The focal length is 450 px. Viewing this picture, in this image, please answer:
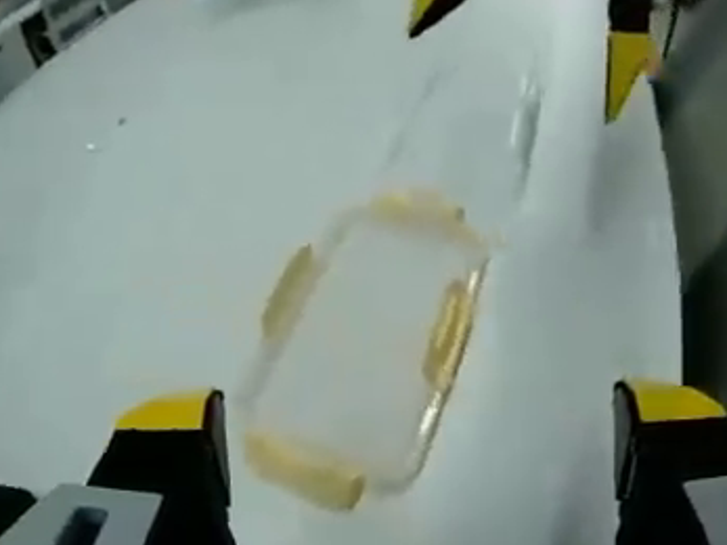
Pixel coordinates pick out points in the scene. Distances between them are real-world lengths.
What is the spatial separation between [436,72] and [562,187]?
8.00 inches

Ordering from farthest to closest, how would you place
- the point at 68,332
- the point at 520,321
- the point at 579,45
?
the point at 579,45, the point at 68,332, the point at 520,321

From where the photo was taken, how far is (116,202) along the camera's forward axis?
1.251 feet

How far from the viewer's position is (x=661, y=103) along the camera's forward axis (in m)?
0.35

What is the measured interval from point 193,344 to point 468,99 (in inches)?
12.33

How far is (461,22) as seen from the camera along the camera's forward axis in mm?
487

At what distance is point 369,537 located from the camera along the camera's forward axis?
19.3 centimetres

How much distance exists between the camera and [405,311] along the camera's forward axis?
265 mm

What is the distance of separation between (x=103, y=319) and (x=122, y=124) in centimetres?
29.5

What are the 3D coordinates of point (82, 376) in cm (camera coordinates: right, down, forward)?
(-20.5, 8.5, 27.2)

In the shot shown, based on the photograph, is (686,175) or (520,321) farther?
(686,175)

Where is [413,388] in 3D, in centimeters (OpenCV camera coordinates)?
(2.6, 6.4, 23.6)

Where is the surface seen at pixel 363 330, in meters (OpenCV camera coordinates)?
(0.000, 0.034, 0.262)

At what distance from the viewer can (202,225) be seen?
1.118 feet

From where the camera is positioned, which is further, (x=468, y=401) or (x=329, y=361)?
(x=329, y=361)

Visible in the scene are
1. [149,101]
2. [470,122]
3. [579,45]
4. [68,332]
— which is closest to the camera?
[68,332]

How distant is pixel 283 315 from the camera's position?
269mm

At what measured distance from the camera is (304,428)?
233 mm

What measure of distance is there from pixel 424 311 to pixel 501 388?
0.07 meters

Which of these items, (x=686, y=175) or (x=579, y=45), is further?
(x=579, y=45)

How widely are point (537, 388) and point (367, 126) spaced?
266mm

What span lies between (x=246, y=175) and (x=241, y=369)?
179mm

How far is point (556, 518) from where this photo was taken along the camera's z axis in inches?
7.04
